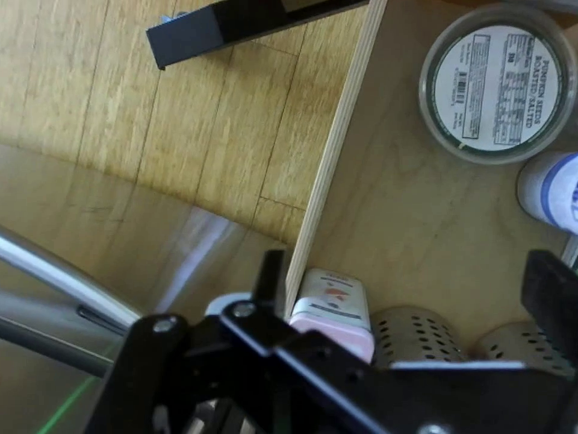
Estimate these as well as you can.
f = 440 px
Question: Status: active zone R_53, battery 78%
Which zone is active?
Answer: The active zone is R_53.

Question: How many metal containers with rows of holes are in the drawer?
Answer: Two

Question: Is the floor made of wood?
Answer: Yes, it is.

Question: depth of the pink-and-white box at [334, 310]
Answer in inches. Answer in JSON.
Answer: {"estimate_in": 13.5}

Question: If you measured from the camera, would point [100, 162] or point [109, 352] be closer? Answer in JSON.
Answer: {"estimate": "point [109, 352]"}

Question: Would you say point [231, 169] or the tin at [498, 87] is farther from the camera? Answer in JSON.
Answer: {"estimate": "point [231, 169]"}

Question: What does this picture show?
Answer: A gripper is over an open wooden drawer holding a labelled round tub, a pink-and-white container and some perforated metal containers, with a wood floor and a shiny metal surface beside it.

